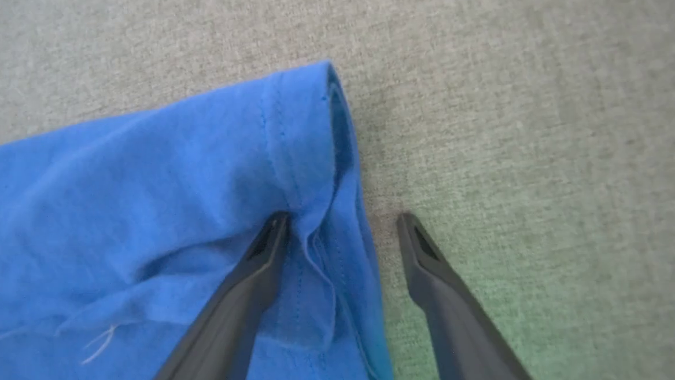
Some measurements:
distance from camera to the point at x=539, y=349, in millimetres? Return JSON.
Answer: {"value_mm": 84}
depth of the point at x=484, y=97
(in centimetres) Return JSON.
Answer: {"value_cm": 9.5}
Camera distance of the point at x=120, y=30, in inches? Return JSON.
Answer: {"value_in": 5.0}
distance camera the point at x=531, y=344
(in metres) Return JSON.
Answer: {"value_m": 0.084}
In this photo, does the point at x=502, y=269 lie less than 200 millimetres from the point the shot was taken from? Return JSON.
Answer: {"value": true}
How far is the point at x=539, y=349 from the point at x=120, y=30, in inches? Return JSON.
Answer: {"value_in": 8.0}
